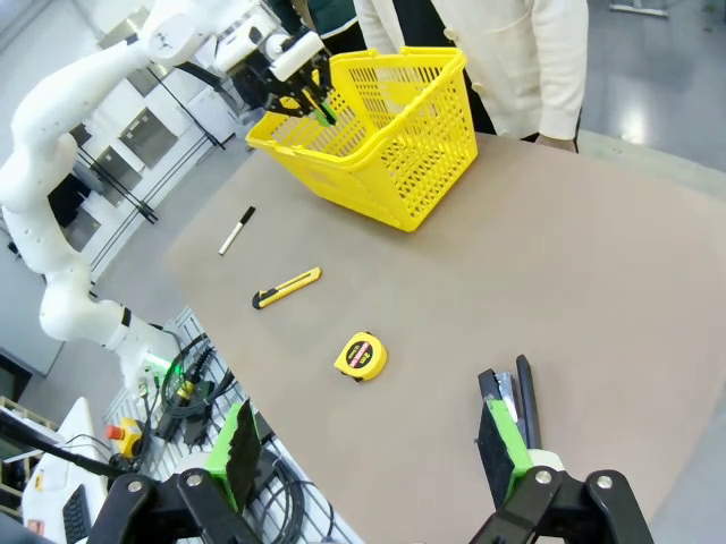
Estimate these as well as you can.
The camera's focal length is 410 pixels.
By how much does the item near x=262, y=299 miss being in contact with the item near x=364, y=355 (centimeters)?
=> 17.0
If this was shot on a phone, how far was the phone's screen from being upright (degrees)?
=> 43
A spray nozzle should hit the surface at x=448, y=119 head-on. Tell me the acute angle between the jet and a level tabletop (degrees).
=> 7
